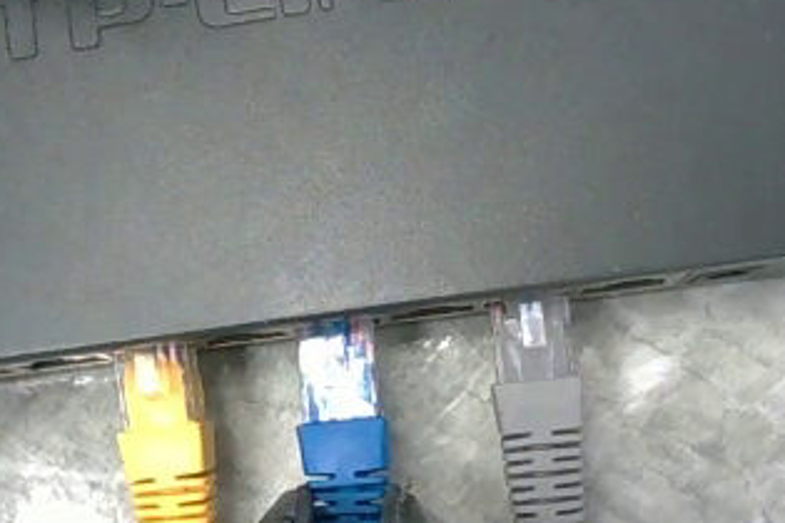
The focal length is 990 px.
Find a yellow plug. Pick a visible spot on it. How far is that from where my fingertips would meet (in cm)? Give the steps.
Where the fingertips would meet: pixel (347, 517), depth: about 14.9 cm
Yellow plug: pixel (168, 439), depth: about 14.6 cm
Ahead = object depth - fingertip depth = 14.6 - 14.9 = -0.3 cm
Right of the fingertips: about -2.7 cm
Down from the fingertips: about -1.2 cm
Total distance = sqrt(ahead^2 + right^2 + down^2) = sqrt((-0.3)^2 + (-2.7)^2 + (-1.2)^2) = 3.0 cm
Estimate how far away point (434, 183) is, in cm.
13.7
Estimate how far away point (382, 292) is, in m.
0.137
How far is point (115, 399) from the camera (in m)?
0.167
